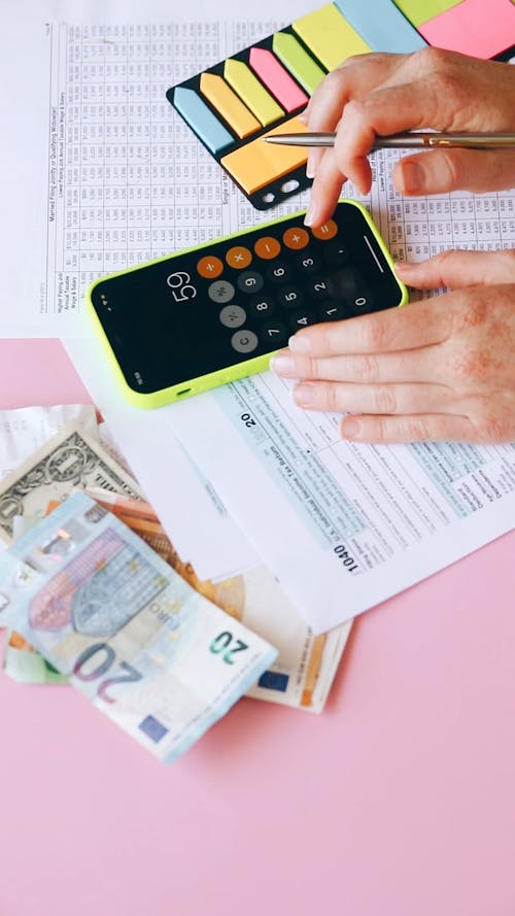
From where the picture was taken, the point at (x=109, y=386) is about 59.2cm away.
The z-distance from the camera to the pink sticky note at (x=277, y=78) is 64.3cm.
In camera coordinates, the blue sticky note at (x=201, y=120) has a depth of 64.0cm.
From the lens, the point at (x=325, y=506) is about 57.2cm away.
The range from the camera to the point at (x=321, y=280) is 60.3cm.
